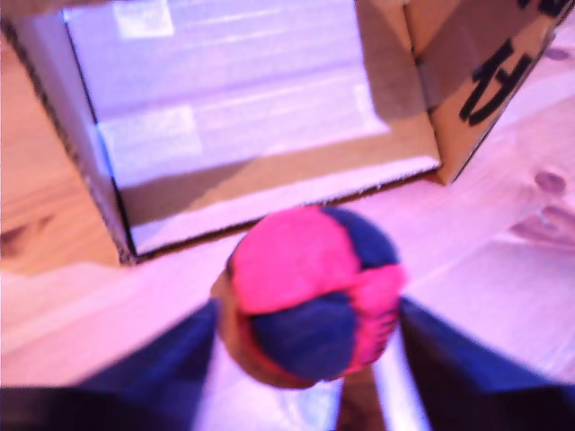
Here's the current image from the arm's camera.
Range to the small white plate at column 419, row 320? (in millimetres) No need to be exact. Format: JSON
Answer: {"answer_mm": null}
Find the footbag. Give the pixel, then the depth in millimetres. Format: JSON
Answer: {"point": [310, 301], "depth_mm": 105}
